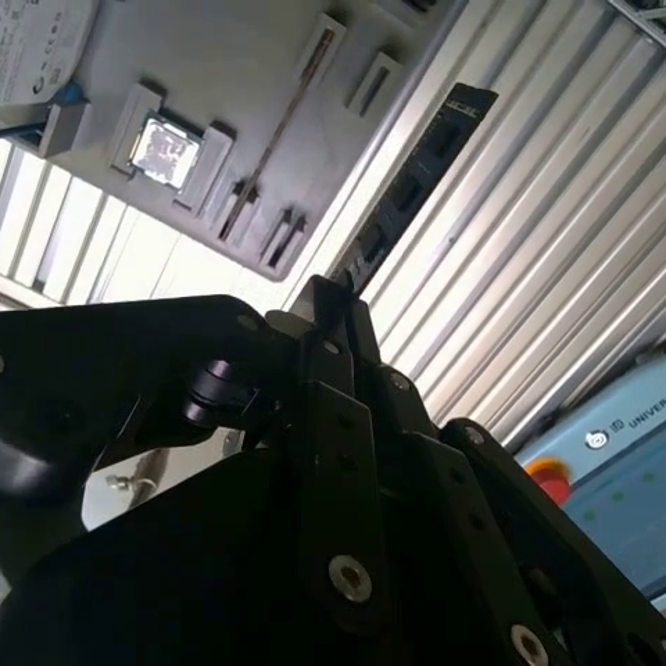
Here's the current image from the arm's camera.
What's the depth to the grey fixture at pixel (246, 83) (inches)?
The grey fixture at pixel (246, 83) sits about 12.7 in away.
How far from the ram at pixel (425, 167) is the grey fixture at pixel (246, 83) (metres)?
Best guess: 0.220 m.
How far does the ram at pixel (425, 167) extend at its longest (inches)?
Somewhere around 2.2 in.
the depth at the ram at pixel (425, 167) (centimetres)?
Around 14.0 cm.
